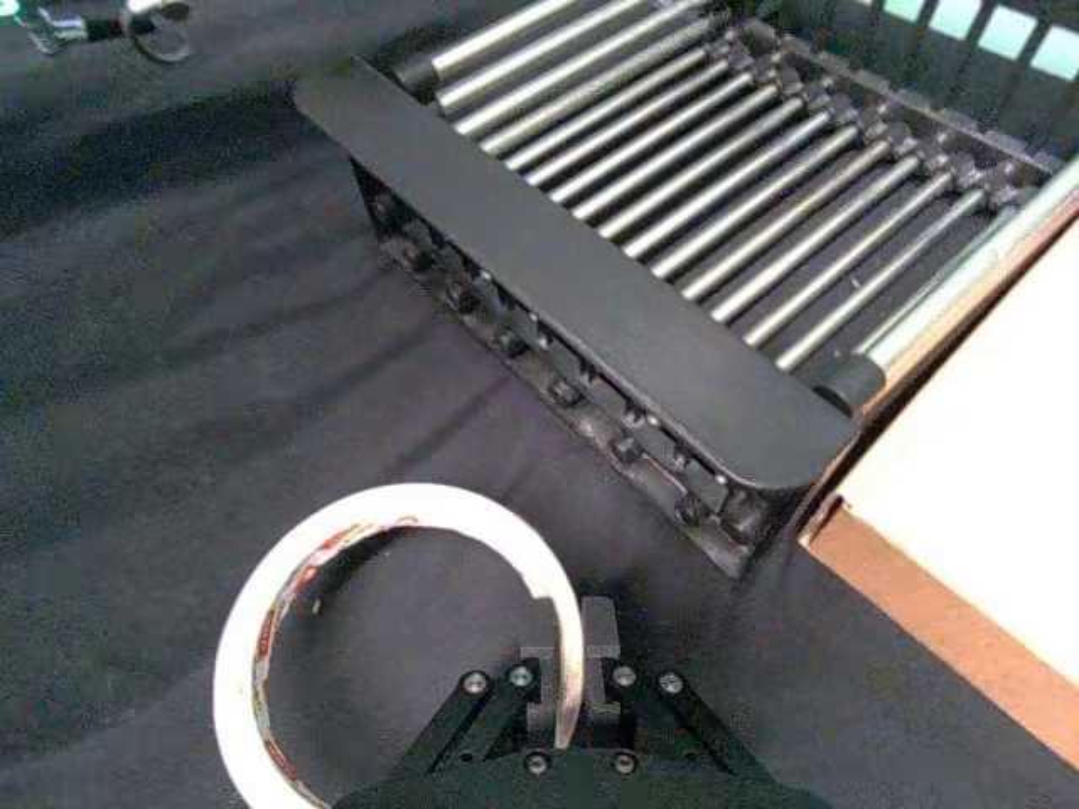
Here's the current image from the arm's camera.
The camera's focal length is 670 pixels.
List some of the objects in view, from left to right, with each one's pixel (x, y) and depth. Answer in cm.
- black metal roller rack: [715, 238]; 28.6 cm
- cardboard box: [960, 521]; 22.2 cm

